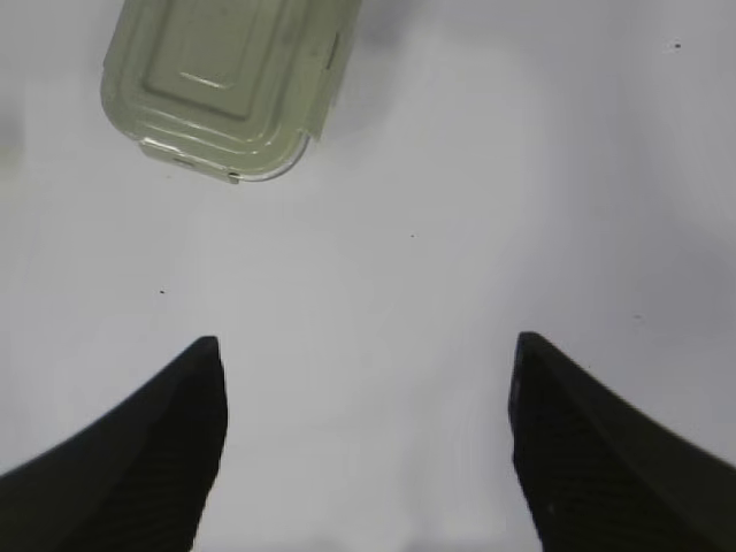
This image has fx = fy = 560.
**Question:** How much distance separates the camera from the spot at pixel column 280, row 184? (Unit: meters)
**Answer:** 0.32 meters.

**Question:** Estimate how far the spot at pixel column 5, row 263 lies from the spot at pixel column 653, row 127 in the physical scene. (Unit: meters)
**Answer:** 0.37 meters.

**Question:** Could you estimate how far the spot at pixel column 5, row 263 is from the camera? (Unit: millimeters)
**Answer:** 330 millimeters.

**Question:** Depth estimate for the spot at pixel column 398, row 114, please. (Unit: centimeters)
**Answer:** 31 centimeters.

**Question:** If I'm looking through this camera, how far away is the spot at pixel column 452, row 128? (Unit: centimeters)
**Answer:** 31 centimeters.

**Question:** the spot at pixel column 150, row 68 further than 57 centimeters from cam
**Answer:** No.

